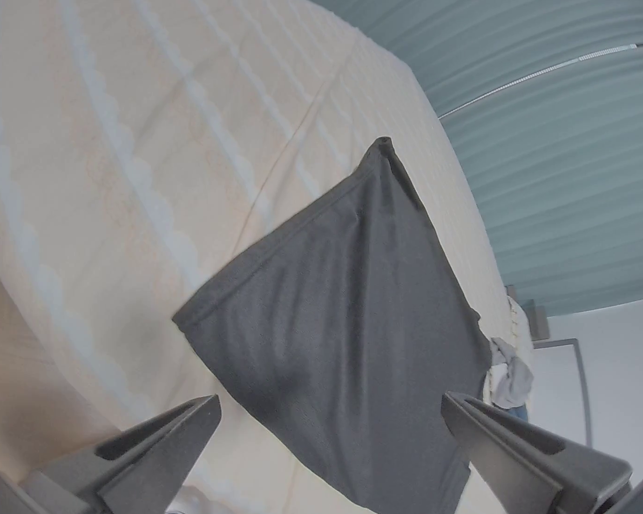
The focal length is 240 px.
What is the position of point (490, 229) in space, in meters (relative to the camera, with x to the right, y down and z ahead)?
(1.144, -0.208, 1.424)

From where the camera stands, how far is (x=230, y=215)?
6.44 inches

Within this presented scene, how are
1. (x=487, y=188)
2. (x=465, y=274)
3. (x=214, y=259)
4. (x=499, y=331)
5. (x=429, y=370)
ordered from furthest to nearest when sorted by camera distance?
(x=487, y=188), (x=499, y=331), (x=465, y=274), (x=429, y=370), (x=214, y=259)

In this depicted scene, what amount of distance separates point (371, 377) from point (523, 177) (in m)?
1.63

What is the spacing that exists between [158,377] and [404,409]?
253 mm

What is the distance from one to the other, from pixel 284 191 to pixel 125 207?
122mm

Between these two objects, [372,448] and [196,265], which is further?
[372,448]

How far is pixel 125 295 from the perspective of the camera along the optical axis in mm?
106

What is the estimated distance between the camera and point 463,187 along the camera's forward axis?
37.11 inches

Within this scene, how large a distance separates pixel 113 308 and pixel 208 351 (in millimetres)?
57

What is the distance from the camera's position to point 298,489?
0.13 meters

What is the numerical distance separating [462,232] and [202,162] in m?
0.71

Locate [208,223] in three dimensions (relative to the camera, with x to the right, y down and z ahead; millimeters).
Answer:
(-74, -23, 151)

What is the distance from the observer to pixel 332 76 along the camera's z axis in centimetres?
33.8

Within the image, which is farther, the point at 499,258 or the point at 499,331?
the point at 499,258

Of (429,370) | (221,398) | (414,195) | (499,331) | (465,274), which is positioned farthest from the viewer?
(499,331)

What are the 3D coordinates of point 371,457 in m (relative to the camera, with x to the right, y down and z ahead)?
(0.046, 0.188, 0.178)

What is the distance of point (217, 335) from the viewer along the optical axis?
12.9cm

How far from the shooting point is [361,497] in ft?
0.51

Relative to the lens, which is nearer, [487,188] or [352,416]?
[352,416]

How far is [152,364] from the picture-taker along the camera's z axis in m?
0.10

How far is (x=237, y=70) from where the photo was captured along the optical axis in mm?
203

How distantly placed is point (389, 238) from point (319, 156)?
0.13 meters
